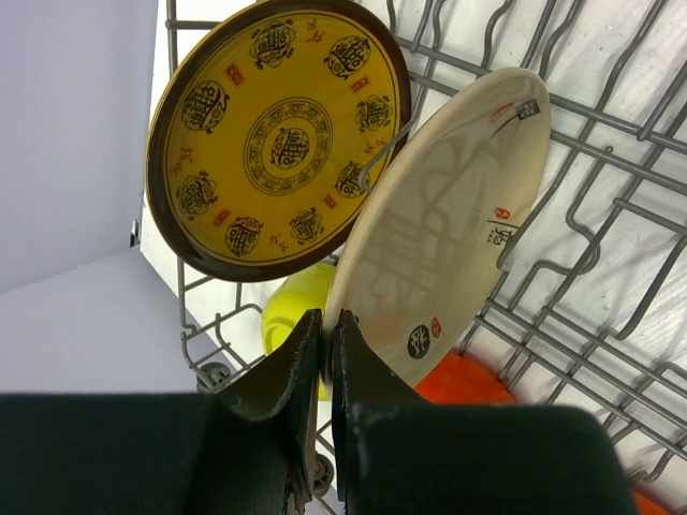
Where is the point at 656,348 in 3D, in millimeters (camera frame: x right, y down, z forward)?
(152, 43, 205)

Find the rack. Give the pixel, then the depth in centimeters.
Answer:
[601,161], 18.8 centimeters

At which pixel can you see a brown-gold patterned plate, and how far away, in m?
[278, 134], 0.208 m

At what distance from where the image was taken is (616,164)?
7.27 inches

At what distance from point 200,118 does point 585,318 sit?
21.5cm

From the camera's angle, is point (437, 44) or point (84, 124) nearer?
point (437, 44)

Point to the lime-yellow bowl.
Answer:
[288, 311]

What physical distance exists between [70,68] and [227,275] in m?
0.30

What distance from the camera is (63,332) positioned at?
20.08 inches

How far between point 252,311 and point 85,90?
27.1 centimetres

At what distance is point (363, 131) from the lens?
23.9 cm

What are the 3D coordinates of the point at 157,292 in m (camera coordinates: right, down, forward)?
(-0.275, 0.045, 0.593)

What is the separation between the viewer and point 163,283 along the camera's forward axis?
0.60 meters

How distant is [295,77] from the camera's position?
193mm

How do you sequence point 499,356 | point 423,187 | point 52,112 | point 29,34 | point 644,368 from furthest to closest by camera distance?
point 52,112
point 29,34
point 499,356
point 644,368
point 423,187

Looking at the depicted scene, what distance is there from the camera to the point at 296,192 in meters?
0.24

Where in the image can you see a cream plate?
(440, 230)

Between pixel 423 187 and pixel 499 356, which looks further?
pixel 499 356

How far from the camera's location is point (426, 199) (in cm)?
15.8

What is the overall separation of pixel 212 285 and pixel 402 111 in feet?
1.08

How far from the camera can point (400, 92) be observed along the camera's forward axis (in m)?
0.23
